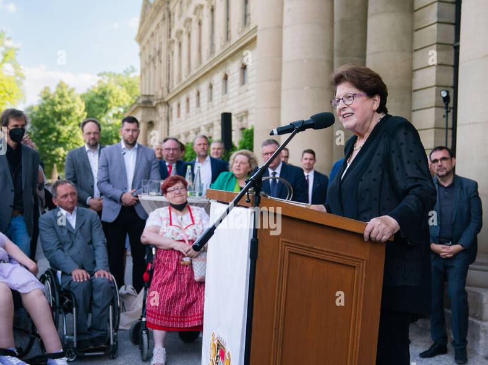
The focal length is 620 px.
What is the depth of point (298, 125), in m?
2.920
